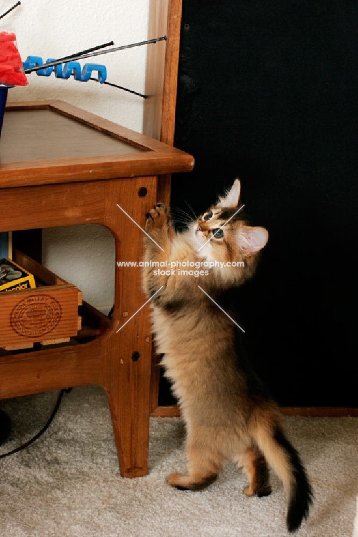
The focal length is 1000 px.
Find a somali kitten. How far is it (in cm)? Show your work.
Location: (213, 354)
Opposite edges: (162, 204), (288, 529)
Apparent size = sqrt((288 - 162)^2 + (529 - 204)^2) = 349 px
Actual size ≈ 43.7 cm
Distance from the camera = focal length * actual size / apparent size = 1000 * 43.7 / 349 = 125.2 cm
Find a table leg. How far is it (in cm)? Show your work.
Location: (134, 332)
Opposite edges: (128, 179), (130, 476)
Apparent size = sqrt((130 - 128)^2 + (476 - 179)^2) = 297 px
Actual size ≈ 37.4 cm
Distance from the camera = focal length * actual size / apparent size = 1000 * 37.4 / 297 = 125.9 cm
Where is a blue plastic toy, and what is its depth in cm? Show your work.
Location: (66, 69)
Opposite edges: (22, 63), (106, 74)
Apparent size = sqrt((106 - 22)^2 + (74 - 63)^2) = 85 px
Actual size ≈ 11.6 cm
Distance from the camera = focal length * actual size / apparent size = 1000 * 11.6 / 85 = 136.5 cm
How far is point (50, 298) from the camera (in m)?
1.193
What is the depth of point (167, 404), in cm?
148.6
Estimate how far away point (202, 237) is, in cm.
123.4
